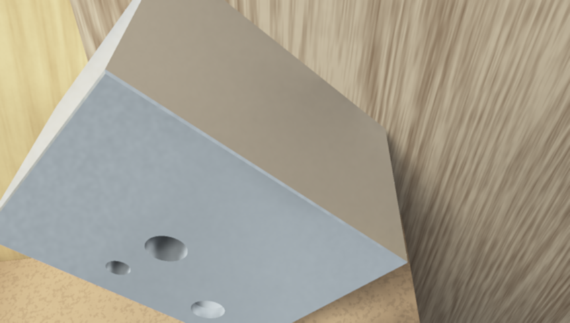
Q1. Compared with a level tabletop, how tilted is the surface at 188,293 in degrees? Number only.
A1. 0

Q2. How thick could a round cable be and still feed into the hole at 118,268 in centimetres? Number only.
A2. 0.7

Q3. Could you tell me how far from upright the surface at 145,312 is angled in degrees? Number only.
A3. 0

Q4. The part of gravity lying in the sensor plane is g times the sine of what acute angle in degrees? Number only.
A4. 44

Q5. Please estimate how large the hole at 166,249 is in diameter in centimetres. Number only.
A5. 1.2

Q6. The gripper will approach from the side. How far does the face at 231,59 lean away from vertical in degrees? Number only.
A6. 0

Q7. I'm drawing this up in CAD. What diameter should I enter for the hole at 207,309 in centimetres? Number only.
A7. 1.1

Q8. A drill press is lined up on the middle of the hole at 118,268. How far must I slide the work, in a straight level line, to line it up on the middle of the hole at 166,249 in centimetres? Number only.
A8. 1.8

